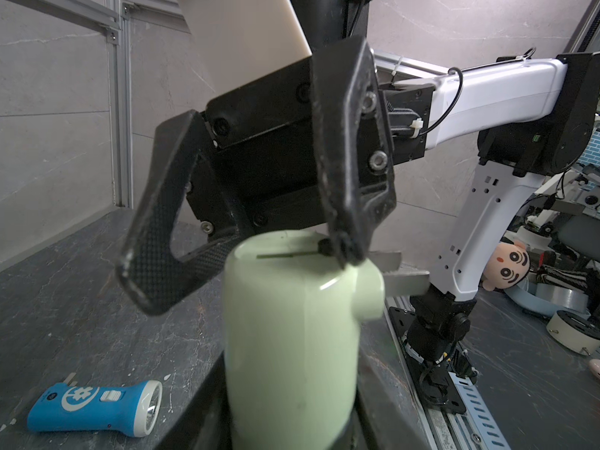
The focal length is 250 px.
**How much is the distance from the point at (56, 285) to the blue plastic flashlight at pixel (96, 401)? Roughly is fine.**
That's roughly 26 centimeters.

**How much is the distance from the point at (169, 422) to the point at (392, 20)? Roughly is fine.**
That's roughly 80 centimeters.

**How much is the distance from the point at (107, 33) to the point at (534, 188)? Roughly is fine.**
That's roughly 85 centimeters.

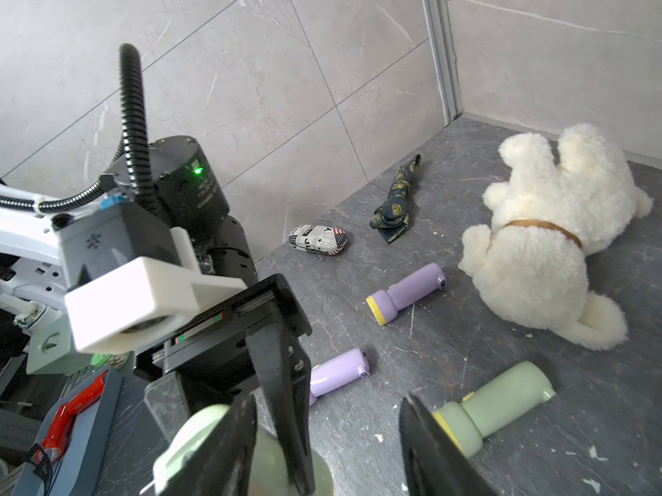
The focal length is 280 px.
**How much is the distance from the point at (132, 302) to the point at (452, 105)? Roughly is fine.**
That's roughly 84 centimeters.

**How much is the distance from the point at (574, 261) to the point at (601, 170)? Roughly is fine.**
That's roughly 11 centimeters.

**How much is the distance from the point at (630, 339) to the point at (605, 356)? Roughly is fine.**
That's roughly 3 centimeters.

